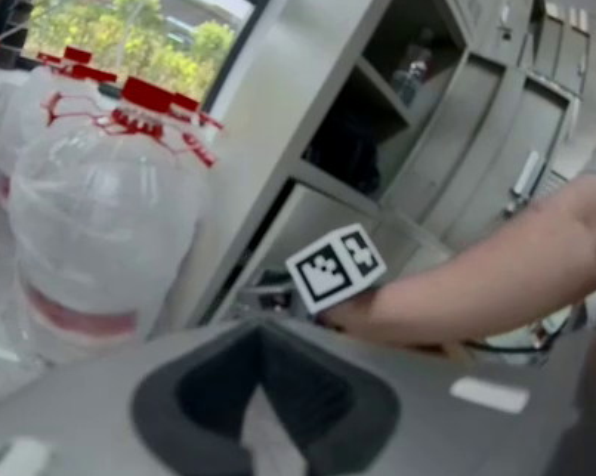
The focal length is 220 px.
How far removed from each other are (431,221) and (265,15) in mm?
888

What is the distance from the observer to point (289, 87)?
1.051ft

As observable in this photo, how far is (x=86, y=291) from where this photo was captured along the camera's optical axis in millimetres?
184

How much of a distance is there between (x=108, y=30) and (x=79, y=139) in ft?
2.988

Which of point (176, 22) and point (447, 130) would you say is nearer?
point (447, 130)

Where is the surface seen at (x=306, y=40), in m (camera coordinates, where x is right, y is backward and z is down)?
(0.031, -0.311, -0.346)

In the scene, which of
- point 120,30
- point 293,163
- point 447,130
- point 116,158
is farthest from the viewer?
point 120,30

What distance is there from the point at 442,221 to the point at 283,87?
0.383 metres

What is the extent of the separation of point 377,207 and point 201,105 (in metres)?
0.733

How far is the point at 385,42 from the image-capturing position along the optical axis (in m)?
0.521

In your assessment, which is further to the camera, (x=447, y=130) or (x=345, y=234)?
(x=447, y=130)

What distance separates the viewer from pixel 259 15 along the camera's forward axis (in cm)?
59.6

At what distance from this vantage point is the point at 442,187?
0.411 metres

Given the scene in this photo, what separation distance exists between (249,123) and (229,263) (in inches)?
11.26

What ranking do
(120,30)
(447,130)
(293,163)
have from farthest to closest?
(120,30), (447,130), (293,163)

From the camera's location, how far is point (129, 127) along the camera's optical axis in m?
0.179

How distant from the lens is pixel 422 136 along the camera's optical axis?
0.421 m

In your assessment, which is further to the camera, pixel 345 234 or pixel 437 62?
pixel 437 62

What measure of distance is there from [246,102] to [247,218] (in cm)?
31.4

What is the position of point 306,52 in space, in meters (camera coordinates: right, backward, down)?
(0.027, -0.302, -0.307)

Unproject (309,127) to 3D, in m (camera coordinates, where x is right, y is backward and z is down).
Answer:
(0.020, -0.288, -0.152)

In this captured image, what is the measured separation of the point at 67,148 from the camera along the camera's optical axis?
137 millimetres

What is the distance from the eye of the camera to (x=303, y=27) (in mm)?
329
